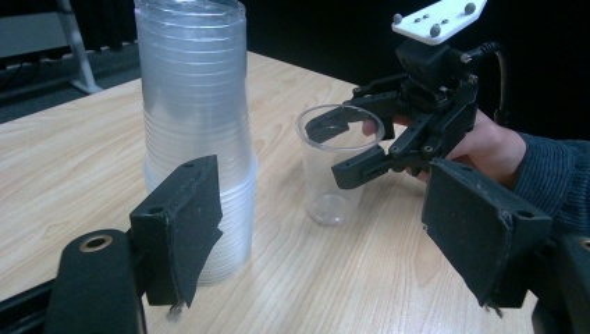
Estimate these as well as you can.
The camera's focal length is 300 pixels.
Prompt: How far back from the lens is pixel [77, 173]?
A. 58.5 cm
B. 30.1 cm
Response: B

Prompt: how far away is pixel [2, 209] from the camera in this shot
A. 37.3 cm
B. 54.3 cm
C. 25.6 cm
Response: C

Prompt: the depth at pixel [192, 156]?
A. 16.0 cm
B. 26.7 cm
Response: A

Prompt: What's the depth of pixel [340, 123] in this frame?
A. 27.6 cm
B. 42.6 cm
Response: A

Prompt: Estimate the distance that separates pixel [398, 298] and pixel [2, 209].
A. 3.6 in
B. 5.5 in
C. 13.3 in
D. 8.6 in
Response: C

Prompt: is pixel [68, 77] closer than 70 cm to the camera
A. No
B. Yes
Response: A

